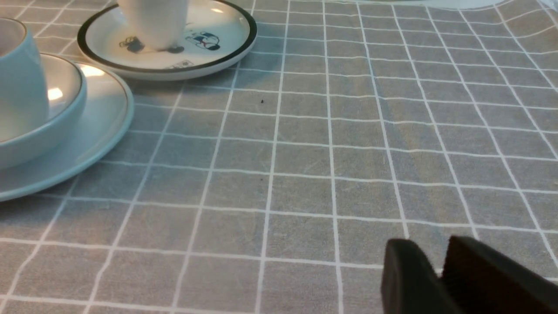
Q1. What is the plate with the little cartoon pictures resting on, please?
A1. A grey surface with pale grid lines

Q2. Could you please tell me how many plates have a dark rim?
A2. There is one plate with a dark rim.

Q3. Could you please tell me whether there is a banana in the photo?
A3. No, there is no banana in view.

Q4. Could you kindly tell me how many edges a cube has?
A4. A cube has twelve edges.

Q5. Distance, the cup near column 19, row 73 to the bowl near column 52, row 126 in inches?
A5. The direct distance between the cup near column 19, row 73 and the bowl near column 52, row 126 works out to 1.6 in.

